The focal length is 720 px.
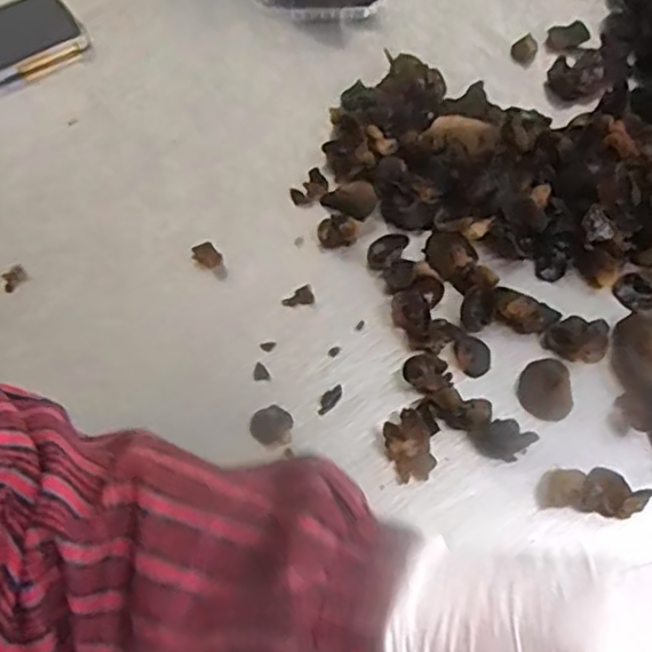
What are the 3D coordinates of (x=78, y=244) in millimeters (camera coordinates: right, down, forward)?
(-188, -63, 572)

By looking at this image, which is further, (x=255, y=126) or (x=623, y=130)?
(x=255, y=126)

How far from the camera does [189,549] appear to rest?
0.295 m

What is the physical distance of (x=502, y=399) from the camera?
50.4 centimetres

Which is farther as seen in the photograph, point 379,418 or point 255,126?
point 255,126

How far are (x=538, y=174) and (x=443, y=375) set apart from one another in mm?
201

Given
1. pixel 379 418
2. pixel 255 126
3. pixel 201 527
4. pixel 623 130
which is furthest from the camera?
pixel 255 126

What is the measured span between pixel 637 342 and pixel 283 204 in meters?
0.291

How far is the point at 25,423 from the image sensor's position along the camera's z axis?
33.4 centimetres

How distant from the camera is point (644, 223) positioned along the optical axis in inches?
21.28

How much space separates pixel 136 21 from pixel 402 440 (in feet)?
1.574

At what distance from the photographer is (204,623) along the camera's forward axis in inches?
10.92

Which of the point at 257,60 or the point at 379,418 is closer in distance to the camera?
the point at 379,418

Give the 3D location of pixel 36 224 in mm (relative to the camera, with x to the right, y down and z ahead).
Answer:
(-223, -78, 580)

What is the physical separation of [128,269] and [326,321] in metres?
0.156

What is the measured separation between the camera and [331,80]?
2.122 feet

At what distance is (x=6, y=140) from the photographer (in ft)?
2.043

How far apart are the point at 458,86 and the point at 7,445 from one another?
49.7 cm

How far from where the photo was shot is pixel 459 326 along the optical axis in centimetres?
53.7

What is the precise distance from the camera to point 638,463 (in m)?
0.481

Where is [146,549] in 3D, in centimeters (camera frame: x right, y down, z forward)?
(-7.1, 9.0, 29.6)

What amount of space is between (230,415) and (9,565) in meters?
0.207

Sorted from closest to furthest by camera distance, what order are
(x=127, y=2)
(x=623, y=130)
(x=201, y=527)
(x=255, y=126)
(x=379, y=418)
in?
1. (x=201, y=527)
2. (x=379, y=418)
3. (x=623, y=130)
4. (x=255, y=126)
5. (x=127, y=2)
